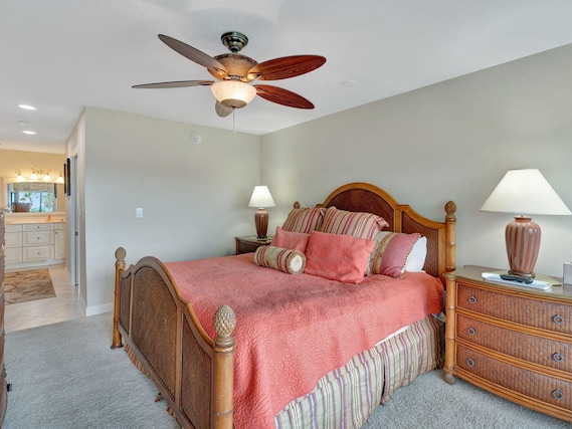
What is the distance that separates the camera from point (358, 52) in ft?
7.03

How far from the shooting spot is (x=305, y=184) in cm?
409

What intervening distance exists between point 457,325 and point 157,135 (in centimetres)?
379

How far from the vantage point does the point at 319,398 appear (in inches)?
61.9

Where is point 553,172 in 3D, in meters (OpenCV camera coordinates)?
(1.89, -0.30, 2.13)

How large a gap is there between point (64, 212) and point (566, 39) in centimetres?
839

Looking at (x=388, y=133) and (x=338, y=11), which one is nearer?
(x=338, y=11)

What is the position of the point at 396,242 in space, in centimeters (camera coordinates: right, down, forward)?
(94, 24, 256)

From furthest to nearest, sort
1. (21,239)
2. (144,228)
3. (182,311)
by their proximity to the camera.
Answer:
1. (21,239)
2. (144,228)
3. (182,311)

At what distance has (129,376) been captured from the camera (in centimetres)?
233

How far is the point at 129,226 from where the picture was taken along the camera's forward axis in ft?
12.1

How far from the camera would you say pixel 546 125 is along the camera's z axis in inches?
84.5

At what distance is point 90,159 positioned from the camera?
11.2 ft

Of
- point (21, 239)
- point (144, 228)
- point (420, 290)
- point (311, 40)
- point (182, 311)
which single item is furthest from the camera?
point (21, 239)

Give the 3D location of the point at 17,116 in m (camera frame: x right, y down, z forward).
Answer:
(-3.33, -1.22, 3.79)

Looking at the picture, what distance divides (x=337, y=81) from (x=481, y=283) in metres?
1.95

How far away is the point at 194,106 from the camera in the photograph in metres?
3.41

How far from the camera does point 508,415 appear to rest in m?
1.87

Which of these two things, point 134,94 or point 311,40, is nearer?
point 311,40

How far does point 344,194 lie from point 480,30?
74.6 inches

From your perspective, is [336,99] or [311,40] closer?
[311,40]

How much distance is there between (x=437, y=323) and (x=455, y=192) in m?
1.12

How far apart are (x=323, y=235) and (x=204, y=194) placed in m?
2.27
